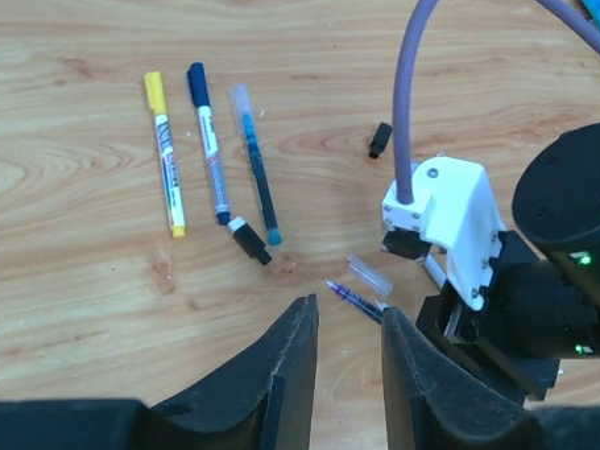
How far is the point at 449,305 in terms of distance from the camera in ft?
0.911

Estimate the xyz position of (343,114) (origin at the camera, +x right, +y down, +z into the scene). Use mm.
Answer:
(40, -99, 464)

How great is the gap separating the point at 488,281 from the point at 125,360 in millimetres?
242

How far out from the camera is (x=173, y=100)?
43.4 centimetres

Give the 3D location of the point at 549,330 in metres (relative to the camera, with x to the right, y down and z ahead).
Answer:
(0.129, 0.055, 0.254)

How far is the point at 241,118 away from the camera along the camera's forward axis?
0.435 metres

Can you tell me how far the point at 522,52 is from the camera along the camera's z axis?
54.4 centimetres

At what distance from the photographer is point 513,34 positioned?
0.550m

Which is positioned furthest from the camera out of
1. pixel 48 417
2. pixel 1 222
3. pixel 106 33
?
pixel 106 33

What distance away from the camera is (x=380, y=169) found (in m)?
0.451

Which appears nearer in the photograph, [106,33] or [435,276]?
[435,276]

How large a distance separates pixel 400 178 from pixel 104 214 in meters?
0.241

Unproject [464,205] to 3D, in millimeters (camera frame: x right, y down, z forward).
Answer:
(81, -10, 249)

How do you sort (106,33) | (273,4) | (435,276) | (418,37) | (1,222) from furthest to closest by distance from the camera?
1. (273,4)
2. (106,33)
3. (435,276)
4. (1,222)
5. (418,37)

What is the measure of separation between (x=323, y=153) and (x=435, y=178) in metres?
0.194

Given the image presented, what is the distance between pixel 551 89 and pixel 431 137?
0.171 meters

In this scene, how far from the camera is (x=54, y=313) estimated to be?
35.7cm

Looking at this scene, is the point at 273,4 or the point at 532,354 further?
the point at 273,4

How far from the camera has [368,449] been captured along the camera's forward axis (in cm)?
36.2

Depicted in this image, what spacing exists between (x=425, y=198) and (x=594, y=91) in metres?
0.424

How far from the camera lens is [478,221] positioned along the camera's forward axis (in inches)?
10.26

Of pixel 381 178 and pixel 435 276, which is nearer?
pixel 435 276

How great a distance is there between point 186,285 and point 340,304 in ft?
0.380
